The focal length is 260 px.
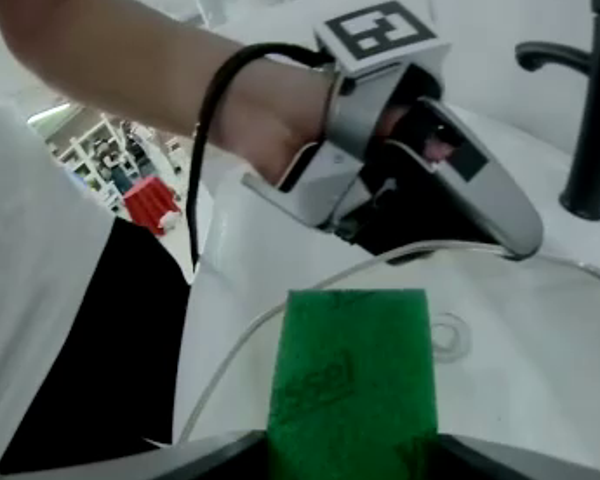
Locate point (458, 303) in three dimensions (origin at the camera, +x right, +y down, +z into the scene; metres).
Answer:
(0.177, 0.066, 0.254)

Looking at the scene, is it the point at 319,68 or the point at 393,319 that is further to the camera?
the point at 319,68

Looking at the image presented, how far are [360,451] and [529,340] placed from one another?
0.215 meters

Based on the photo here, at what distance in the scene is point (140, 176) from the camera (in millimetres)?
3233

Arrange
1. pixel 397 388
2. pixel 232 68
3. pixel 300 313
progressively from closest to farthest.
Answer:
pixel 397 388 < pixel 300 313 < pixel 232 68

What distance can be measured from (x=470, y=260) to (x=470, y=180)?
0.178 meters

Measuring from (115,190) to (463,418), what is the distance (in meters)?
3.810

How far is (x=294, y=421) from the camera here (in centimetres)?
8.0

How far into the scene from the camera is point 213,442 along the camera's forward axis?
0.068m

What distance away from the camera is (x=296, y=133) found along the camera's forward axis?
16.1cm

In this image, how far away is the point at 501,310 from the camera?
8.28 inches

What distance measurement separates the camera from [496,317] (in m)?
0.214

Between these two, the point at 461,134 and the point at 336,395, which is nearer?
the point at 336,395

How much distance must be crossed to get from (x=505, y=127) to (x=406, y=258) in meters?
0.272

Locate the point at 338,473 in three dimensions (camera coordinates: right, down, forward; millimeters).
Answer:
(10, 77, 65)

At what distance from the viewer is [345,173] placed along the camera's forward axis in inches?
5.97

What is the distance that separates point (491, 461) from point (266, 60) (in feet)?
0.721

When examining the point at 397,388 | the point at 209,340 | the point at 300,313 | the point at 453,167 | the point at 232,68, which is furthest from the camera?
the point at 209,340

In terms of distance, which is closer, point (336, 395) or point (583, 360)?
point (336, 395)

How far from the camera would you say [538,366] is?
155mm

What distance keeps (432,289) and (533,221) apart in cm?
18.6

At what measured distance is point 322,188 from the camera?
158 mm

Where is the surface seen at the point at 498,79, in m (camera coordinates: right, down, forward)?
(0.259, -0.242, 0.290)
